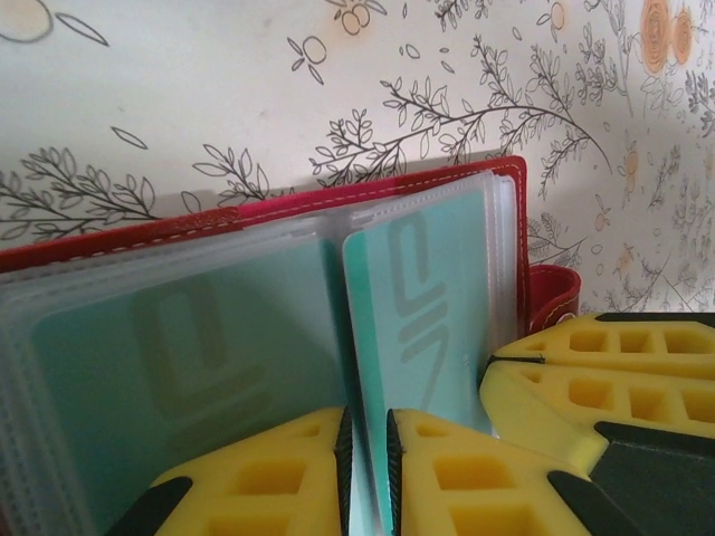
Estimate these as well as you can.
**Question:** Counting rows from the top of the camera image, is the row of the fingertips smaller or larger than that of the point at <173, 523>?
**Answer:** Smaller.

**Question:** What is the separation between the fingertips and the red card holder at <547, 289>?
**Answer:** 94 mm.

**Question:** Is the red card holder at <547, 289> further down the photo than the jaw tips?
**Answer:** No.

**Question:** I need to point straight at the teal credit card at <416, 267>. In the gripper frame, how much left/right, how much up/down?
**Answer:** Right: 11 mm, up: 27 mm.

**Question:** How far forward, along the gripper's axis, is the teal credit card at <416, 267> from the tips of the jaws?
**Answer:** 24 mm.

